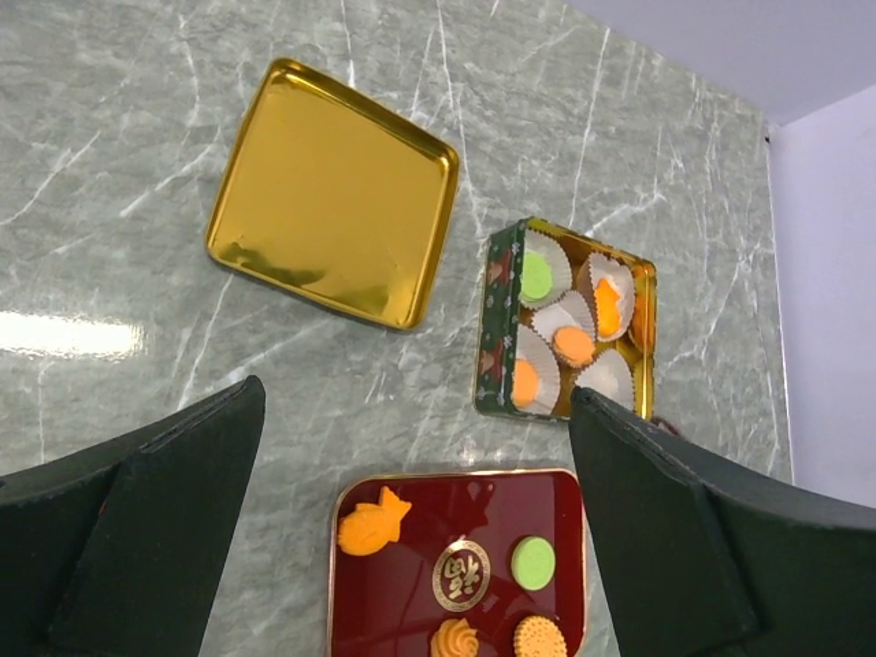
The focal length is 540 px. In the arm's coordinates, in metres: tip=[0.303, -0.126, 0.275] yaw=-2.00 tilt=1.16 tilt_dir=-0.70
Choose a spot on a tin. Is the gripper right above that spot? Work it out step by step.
Tin: at (496, 327)
Going straight down, the gripper lands at: (234, 420)
Offset right in the picture ≈ 0.201 m
Offset up in the picture ≈ 0.083 m
Picture right, in the arm's axes = (cos(yaw), sin(yaw)) = (cos(-2.00), sin(-2.00)) = (-0.416, -0.909)
Picture up, in the arm's axes = (-sin(yaw), cos(yaw)) = (0.909, -0.416)
Move = offset right · picture right + offset up · picture up = 0.201 · (-0.416, -0.909) + 0.083 · (0.909, -0.416) = (-0.008, -0.217) m
New position = tip + move = (0.303, -0.126) + (-0.008, -0.217) = (0.295, -0.343) m
Length of the move = √((-0.008)² + (-0.217)²) = 0.217 m
Lined up (within 0.02 m)? 0.217 ≥ 0.02, so no
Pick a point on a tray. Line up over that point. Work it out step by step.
Tray: at (411, 604)
Going straight down, the gripper lands at: (234, 420)
Offset right in the picture ≈ 0.142 m
Offset up in the picture ≈ -0.137 m
Picture right, in the arm's axes = (cos(yaw), sin(yaw)) = (cos(-2.00), sin(-2.00)) = (-0.416, -0.909)
Picture up, in the arm's axes = (-sin(yaw), cos(yaw)) = (0.909, -0.416)
Move = offset right · picture right + offset up · picture up = 0.142 · (-0.416, -0.909) + (-0.137) · (0.909, -0.416) = (-0.184, -0.072) m
New position = tip + move = (0.303, -0.126) + (-0.184, -0.072) = (0.119, -0.198) m
Length of the move = √((-0.184)² + (-0.072)²) = 0.198 m
Lined up to begin with (within 0.02 m)? 0.198 ≥ 0.02, so no
